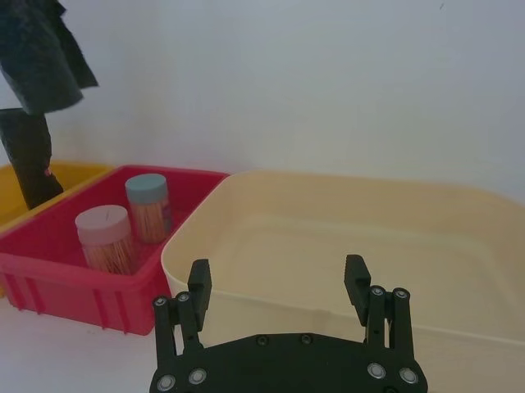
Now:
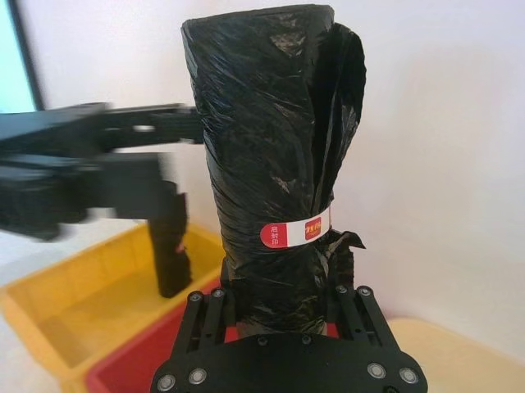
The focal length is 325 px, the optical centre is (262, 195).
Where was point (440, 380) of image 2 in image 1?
[279, 208]
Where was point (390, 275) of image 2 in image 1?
[231, 143]
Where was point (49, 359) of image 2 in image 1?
out of view
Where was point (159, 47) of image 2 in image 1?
out of view
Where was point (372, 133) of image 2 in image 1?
[191, 30]
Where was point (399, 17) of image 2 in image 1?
out of view
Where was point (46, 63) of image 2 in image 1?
out of view
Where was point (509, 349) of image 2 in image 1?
[310, 166]
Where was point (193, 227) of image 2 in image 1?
[57, 161]
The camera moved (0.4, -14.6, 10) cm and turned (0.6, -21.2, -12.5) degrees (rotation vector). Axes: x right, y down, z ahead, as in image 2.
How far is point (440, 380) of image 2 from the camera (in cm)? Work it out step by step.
Match in image 1: (279, 208)
Lens distortion: small
Without the rotation = (279, 208) rotated by (-0.6, 21.2, 12.5) degrees = (403, 230)
Disparity in y = 230 - 380 = -150 px
Pixels from centre = 230 - 195 = 35 px
Depth = (focal length × move down - pixels from centre × move ahead) / disparity = (325 × (-14.6) - 35 × 10) / (-150) = (-4745 - 350) / (-150) = -5095 / (-150) = 34.0 cm
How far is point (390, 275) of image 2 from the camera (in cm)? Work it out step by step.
Match in image 1: (231, 143)
Lens distortion: small
Without the rotation = (231, 143) rotated by (-0.6, 21.2, 12.5) degrees = (365, 152)
Disparity in y = 152 - 275 = -123 px
Pixels from centre = 152 - 195 = -43 px
Depth = (focal length × move down - pixels from centre × move ahead) / disparity = (325 × (-14.6) - (-43) × 10) / (-123) = (-4745 - (-430)) / (-123) = -4315 / (-123) = 35.1 cm
